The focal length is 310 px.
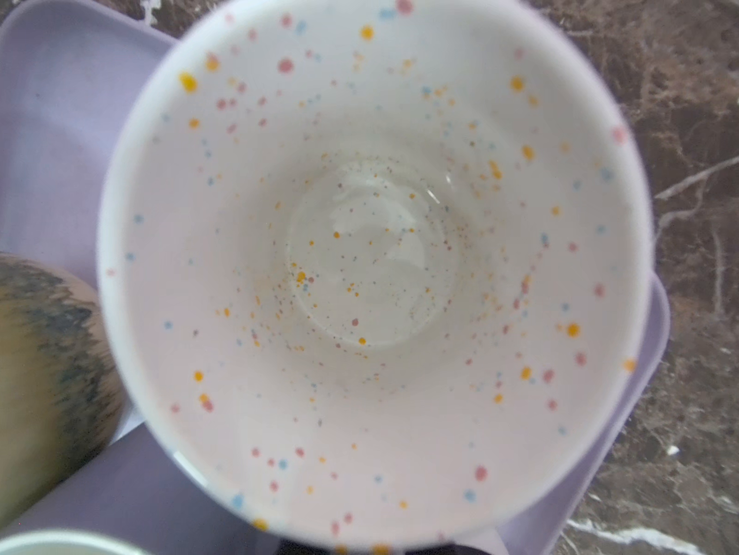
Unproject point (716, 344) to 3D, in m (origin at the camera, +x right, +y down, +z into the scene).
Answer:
(0.161, 0.029, 0.149)

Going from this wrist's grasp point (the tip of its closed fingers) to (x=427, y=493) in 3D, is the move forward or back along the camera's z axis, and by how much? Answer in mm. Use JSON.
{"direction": "back", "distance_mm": 32}

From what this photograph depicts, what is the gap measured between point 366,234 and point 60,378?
0.12 m

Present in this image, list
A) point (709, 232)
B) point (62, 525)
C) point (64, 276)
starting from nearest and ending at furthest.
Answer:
point (62, 525)
point (64, 276)
point (709, 232)

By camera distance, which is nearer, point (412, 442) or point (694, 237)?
point (412, 442)

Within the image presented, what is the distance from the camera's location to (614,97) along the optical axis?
0.447ft

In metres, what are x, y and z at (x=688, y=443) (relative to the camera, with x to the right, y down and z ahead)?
(0.155, 0.076, 0.156)

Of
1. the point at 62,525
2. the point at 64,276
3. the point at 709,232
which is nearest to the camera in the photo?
the point at 62,525

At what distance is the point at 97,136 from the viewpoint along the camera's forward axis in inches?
5.55

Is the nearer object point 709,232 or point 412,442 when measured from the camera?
point 412,442

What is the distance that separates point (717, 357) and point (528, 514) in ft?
0.37

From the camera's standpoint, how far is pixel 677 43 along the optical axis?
133 mm

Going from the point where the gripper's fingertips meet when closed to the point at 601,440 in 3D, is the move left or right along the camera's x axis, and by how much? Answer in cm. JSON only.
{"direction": "right", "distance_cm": 10.7}

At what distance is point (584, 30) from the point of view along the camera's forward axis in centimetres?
13.3

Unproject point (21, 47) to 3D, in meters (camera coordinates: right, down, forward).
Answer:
(-0.151, -0.093, 0.131)

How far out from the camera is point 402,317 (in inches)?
5.43

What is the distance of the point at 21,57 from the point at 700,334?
327 mm

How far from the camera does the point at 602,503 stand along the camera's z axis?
0.16m

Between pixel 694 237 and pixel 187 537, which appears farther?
pixel 694 237

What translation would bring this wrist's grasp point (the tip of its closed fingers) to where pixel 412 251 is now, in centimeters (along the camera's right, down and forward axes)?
(2.2, -6.1, 4.0)

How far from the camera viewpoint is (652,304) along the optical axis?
5.25 inches

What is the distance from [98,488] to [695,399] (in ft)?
0.78

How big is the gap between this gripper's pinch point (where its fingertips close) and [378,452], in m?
0.02

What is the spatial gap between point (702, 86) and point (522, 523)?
20.2 cm

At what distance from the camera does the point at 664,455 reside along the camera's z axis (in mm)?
157

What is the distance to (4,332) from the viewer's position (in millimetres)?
91
